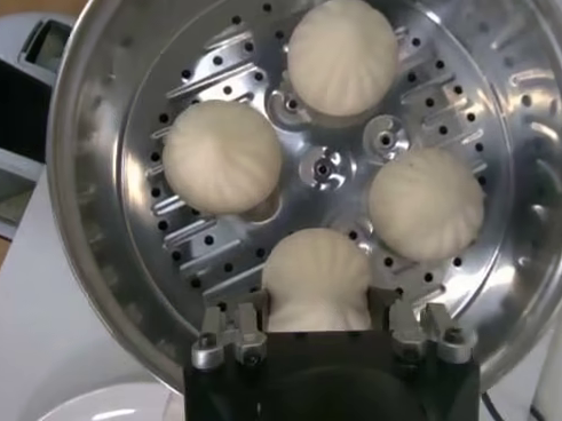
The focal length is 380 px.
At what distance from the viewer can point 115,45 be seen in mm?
231

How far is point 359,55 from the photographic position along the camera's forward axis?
0.238 m

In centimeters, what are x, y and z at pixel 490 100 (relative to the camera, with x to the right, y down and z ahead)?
(14.6, -7.7, 25.2)

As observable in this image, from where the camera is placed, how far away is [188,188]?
0.231 metres

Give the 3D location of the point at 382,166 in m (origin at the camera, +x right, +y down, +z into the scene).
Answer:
(0.072, -0.031, 0.261)

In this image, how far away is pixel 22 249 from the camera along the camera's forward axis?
416 millimetres

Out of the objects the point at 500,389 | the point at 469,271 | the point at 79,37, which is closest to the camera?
the point at 79,37

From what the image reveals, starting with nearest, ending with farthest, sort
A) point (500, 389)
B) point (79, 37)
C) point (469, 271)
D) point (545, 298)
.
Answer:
point (545, 298)
point (79, 37)
point (469, 271)
point (500, 389)

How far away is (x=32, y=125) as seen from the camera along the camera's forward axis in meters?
0.830

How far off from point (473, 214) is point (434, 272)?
61mm

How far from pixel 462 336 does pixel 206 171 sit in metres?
0.160

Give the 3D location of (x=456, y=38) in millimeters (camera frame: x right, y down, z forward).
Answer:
(125, -122, 260)

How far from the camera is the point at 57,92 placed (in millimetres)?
204

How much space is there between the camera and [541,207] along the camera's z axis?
211 millimetres

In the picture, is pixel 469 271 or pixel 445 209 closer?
pixel 445 209

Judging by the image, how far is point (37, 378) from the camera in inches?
15.96

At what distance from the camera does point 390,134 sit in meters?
0.263

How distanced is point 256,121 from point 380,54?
92mm

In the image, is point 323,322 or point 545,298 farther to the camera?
point 323,322

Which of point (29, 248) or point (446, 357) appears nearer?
point (446, 357)

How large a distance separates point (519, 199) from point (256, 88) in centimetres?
19.6

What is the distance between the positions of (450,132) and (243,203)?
0.504 feet

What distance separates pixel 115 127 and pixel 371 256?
0.634ft
